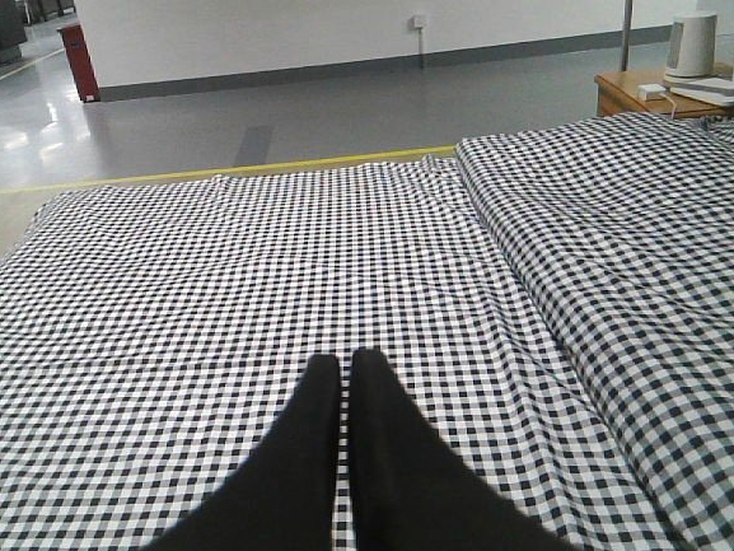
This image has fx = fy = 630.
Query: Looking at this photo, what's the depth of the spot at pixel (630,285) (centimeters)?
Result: 82.4 centimeters.
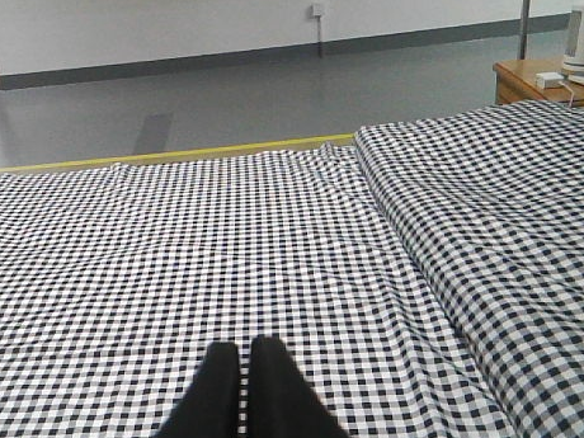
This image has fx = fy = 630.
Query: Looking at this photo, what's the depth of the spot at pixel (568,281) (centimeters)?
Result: 81.3 centimeters.
